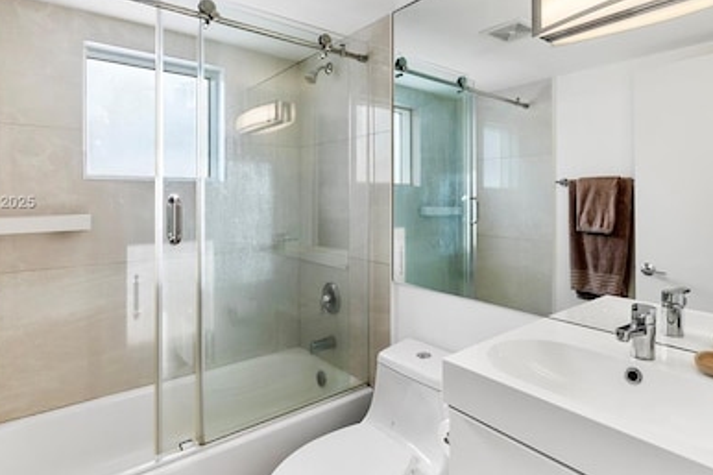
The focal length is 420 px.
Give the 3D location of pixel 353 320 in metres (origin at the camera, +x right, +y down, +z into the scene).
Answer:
(0.01, 0.40, 2.18)

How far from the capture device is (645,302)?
113 cm

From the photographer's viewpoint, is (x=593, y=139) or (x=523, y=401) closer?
(x=523, y=401)

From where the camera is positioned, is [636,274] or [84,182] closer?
[636,274]

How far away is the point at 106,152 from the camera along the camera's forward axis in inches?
84.1

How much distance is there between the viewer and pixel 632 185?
114 cm

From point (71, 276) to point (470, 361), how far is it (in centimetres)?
191

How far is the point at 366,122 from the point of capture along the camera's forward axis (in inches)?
80.0

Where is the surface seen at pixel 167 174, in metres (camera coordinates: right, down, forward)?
(-0.81, -0.29, 1.91)

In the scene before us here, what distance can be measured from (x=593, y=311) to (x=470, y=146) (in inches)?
28.9

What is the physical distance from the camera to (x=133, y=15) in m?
2.03

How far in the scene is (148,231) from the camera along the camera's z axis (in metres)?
2.24

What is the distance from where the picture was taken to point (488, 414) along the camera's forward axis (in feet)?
3.06

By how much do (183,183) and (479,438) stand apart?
71.9 inches

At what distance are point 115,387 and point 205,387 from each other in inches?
29.0

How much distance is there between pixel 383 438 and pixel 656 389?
3.24ft

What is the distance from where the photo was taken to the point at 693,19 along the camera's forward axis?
0.97 metres

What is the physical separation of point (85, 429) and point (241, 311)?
37.6 inches

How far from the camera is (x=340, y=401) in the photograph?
202 centimetres

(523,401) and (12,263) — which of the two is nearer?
(523,401)

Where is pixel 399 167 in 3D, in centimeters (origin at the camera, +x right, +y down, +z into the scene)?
(22, -34, 192)

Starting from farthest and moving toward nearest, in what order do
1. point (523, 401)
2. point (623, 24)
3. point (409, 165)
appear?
point (409, 165) → point (623, 24) → point (523, 401)

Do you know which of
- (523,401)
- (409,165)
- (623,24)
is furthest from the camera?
(409,165)
